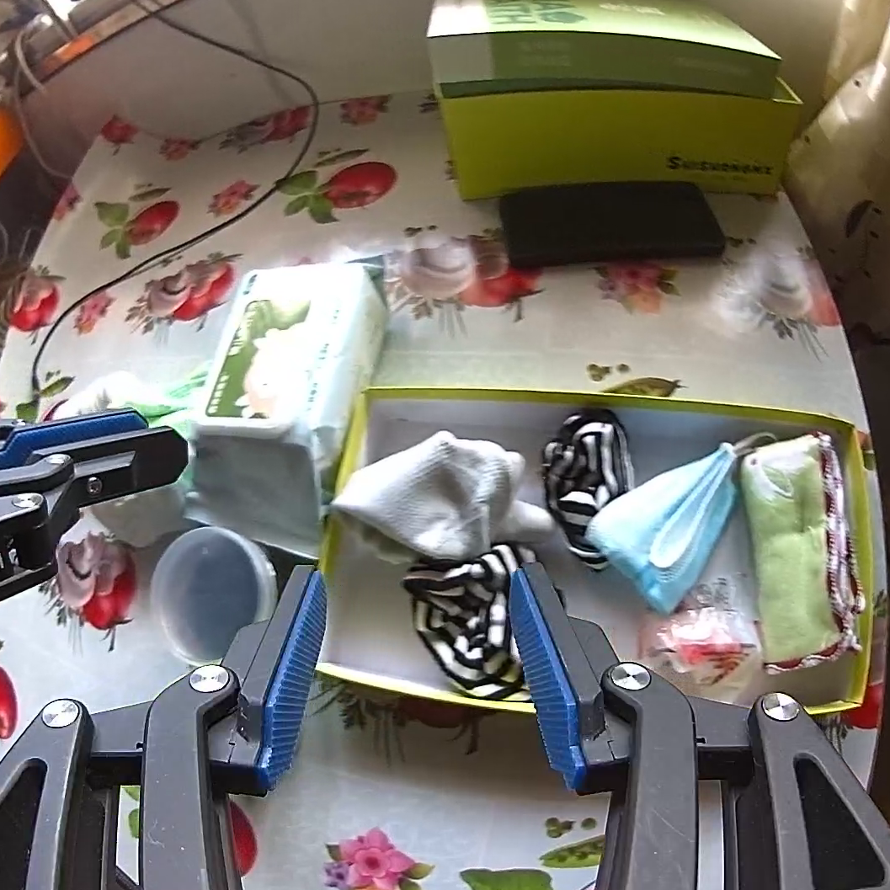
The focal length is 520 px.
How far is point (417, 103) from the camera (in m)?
0.455
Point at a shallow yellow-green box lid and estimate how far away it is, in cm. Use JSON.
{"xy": [591, 399], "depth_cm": 25.4}
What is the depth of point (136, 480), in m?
0.142
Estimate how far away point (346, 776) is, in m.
0.235
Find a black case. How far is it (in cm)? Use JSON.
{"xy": [608, 222], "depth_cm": 32.8}
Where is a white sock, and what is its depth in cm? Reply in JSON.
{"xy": [439, 492], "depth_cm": 23.4}
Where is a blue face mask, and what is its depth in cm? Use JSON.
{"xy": [675, 525], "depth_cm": 21.0}
